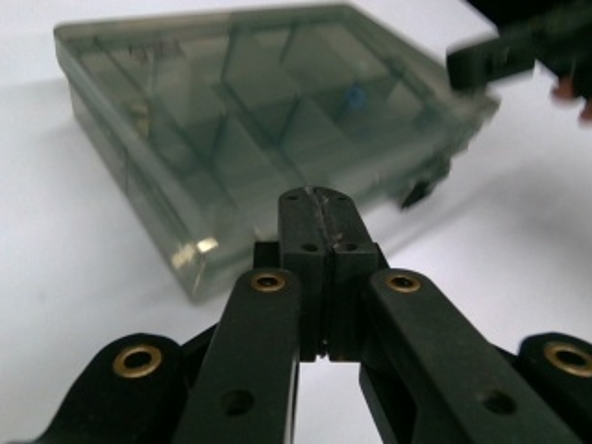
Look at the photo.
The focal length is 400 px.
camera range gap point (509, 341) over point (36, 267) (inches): 2.6
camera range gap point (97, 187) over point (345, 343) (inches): 4.0
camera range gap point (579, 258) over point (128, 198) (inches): 4.1
